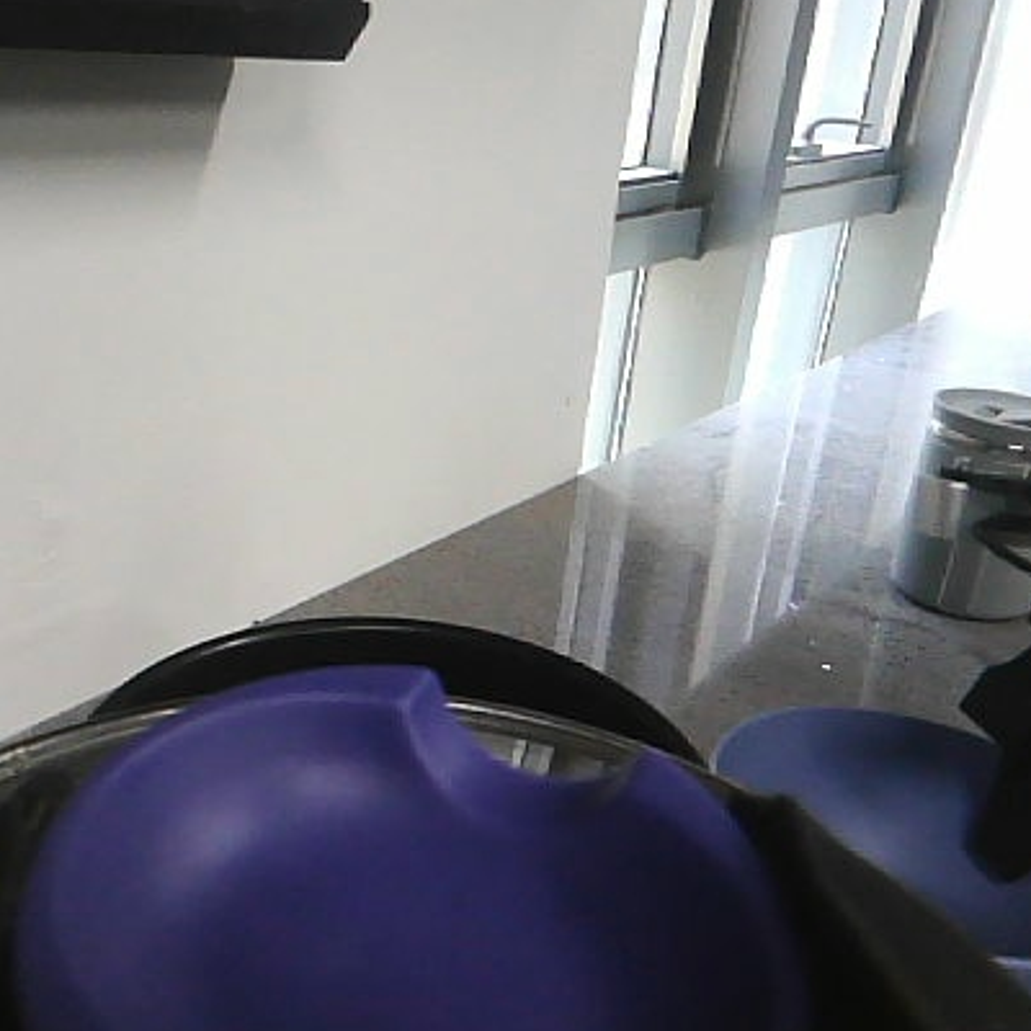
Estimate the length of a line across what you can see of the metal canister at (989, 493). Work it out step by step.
True size ≈ 14.2 cm
Endpoints: (960, 614), (1013, 396)
Size in pixels = √((1013 - 960)² + (614 - 396)²) = 224 px
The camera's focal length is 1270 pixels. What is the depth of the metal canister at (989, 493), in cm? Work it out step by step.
Distance from the camera = focal length · true size / size in pixels = 1270 · 14.2 / 224 = 80.5 cm
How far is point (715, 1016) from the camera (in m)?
0.09
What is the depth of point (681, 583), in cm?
78.3
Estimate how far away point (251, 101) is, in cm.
57.1
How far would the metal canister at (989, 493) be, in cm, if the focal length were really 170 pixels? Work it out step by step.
Distance from the camera = focal length · true size / size in pixels = 170 · 14.2 / 224 = 10.8 cm
